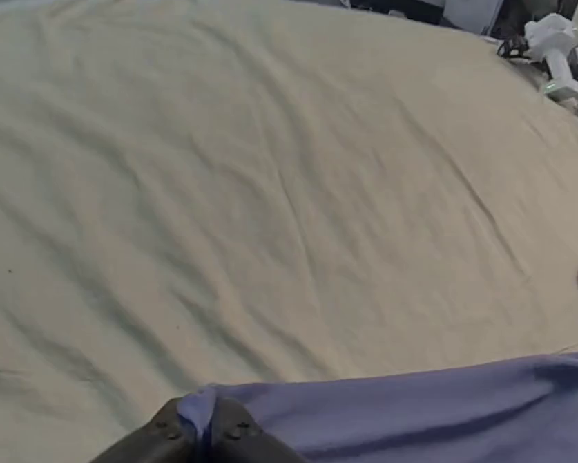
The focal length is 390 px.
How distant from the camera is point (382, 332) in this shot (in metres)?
0.255

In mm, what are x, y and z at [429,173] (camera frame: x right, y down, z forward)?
(147, -60, 393)

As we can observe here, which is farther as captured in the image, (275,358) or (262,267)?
(262,267)

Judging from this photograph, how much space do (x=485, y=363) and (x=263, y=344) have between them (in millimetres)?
165

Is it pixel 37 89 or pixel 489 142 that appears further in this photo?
pixel 489 142

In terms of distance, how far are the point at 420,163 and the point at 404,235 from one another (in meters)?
0.117

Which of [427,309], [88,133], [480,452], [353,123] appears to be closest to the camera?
[480,452]

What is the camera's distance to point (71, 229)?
250 millimetres

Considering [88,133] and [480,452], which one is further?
[88,133]

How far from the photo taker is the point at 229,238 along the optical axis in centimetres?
27.7

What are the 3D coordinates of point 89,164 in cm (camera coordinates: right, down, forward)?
(-16.6, -5.8, 29.7)

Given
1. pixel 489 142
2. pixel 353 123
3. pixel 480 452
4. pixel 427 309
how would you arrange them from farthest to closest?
pixel 489 142, pixel 353 123, pixel 427 309, pixel 480 452

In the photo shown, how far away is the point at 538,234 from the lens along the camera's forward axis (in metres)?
0.377

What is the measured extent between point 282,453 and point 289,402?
0.124 m

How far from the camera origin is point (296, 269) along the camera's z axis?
273mm

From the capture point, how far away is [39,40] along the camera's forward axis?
451 millimetres

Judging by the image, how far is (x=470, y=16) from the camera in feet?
8.249

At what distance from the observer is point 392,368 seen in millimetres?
239

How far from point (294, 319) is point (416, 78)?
18.83 inches

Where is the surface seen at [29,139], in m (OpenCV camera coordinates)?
(-0.238, -0.089, 0.303)

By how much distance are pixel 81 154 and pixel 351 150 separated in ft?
0.837

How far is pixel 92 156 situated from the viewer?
30.3cm

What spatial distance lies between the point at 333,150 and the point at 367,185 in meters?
0.053
